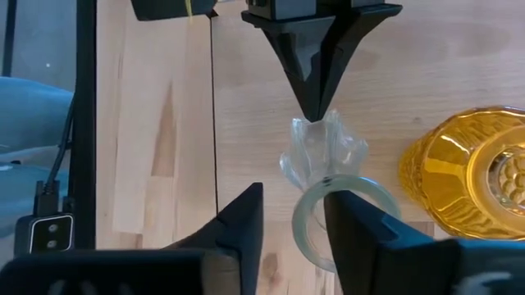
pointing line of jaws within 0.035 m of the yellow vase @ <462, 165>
no
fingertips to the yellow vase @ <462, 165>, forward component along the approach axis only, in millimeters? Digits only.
17
